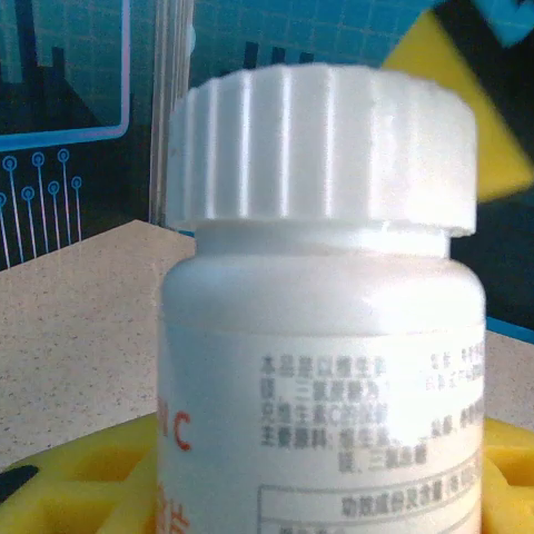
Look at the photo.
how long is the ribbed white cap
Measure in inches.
2 inches
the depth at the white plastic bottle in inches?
2 inches
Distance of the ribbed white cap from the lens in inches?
2 inches
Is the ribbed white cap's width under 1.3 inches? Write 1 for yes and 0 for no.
1
